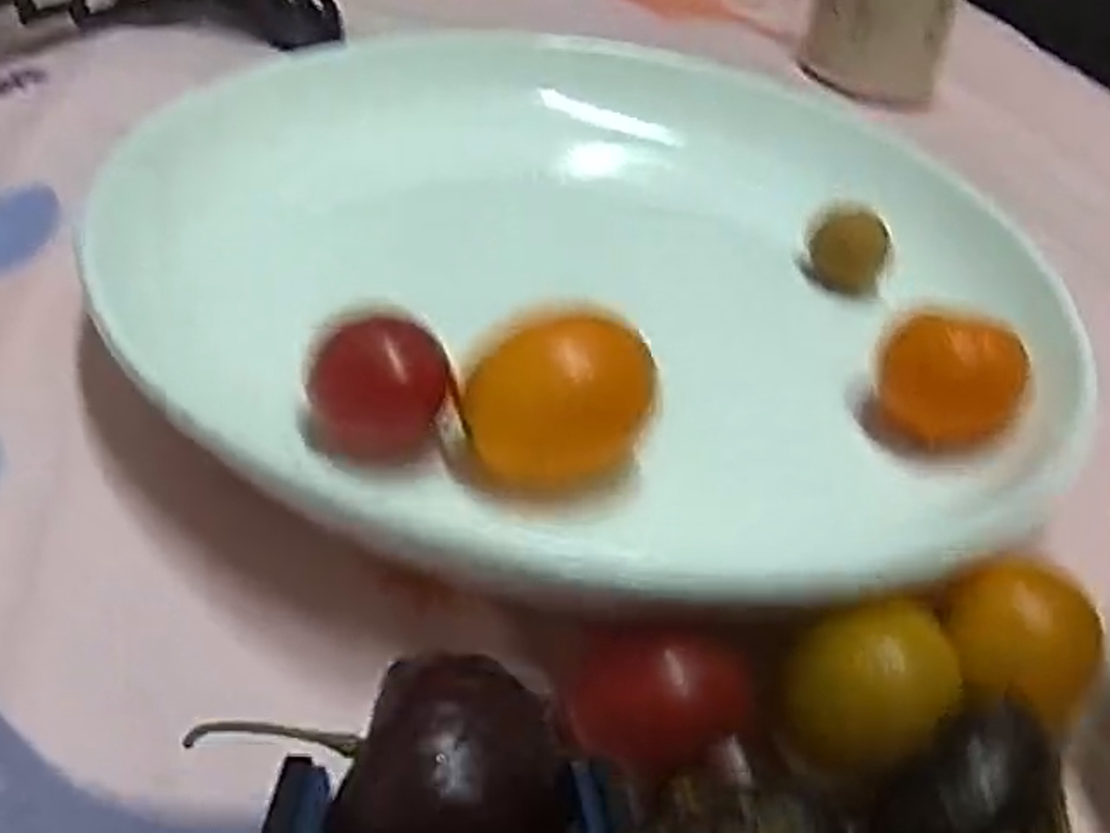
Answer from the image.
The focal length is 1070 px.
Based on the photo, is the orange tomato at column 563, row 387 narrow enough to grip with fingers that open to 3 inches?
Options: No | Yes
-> Yes
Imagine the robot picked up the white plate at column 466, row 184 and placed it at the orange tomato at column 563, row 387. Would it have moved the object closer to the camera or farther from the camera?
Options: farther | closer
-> closer
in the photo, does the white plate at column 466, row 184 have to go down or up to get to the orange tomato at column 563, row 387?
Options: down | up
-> down
